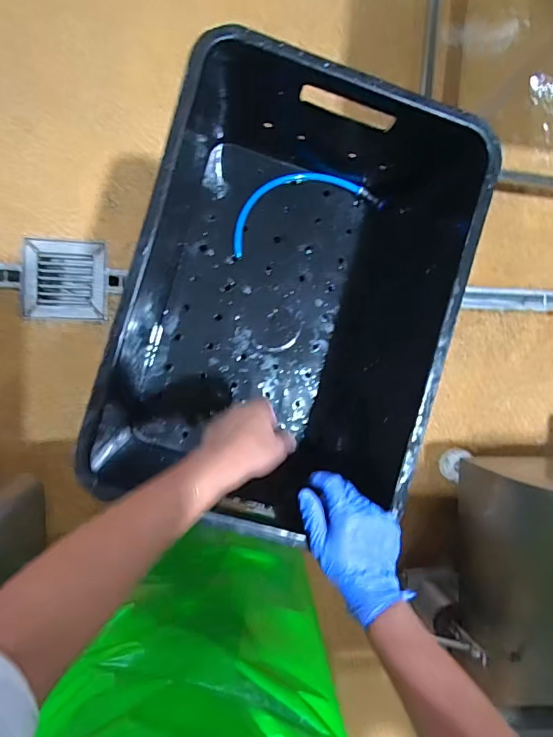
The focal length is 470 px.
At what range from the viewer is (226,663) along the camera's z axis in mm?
581

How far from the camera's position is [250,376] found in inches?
29.43

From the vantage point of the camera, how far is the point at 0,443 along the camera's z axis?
117.0cm

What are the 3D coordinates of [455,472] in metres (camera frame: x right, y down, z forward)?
(0.472, 0.274, 1.252)

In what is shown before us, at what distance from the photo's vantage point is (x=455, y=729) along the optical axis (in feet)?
1.21

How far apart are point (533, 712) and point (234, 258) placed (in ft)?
3.23

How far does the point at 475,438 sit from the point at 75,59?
1.39 m

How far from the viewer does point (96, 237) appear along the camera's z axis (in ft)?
3.83

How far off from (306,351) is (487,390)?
0.79 m

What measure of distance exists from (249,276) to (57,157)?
2.379ft

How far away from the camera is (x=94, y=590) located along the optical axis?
33.9 centimetres

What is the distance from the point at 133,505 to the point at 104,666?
0.28 meters

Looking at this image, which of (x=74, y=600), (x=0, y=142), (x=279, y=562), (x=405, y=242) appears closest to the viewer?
(x=74, y=600)

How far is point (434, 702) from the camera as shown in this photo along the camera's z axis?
383 mm

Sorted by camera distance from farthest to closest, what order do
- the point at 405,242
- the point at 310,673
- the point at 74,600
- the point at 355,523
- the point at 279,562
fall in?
the point at 279,562
the point at 405,242
the point at 310,673
the point at 355,523
the point at 74,600

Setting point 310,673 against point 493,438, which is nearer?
point 310,673

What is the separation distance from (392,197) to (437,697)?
0.63 m

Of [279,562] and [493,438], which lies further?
[493,438]

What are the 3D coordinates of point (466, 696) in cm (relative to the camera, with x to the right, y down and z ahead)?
(15.5, 26.7, 38.5)

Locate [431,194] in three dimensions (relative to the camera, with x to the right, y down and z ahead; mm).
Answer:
(222, -250, 681)

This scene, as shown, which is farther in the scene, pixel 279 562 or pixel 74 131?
pixel 74 131

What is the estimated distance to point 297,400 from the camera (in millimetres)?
756

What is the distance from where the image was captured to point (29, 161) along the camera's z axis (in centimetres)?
113.5
